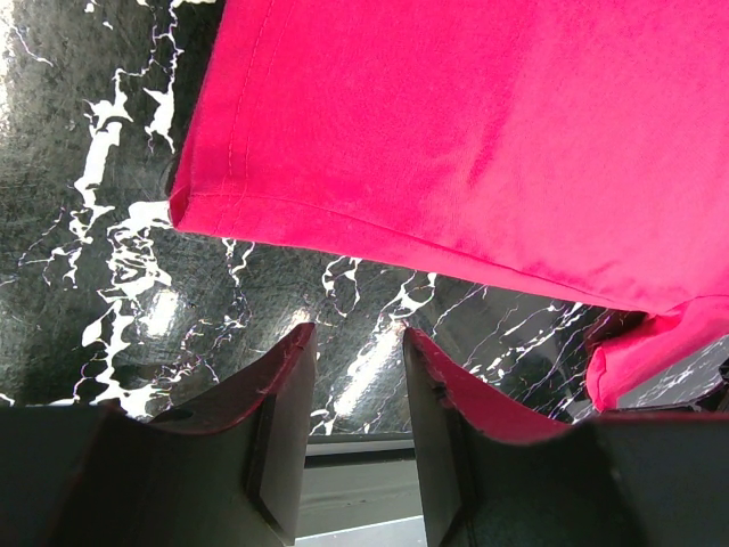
viewer distance to pixel (390, 123): 176 millimeters
pixel (525, 426) depth value: 68 millimeters
sensor-to-pixel (677, 92) distance: 221 millimeters
estimated 3D distance, pixel (525, 426) to pixel (39, 489): 61 millimeters
how much farther pixel (368, 55) is than pixel (39, 489): 127 millimeters
measured distance pixel (677, 92) to pixel (332, 489): 373 millimeters
pixel (332, 489)/pixel (42, 245) closer to camera: pixel (42, 245)
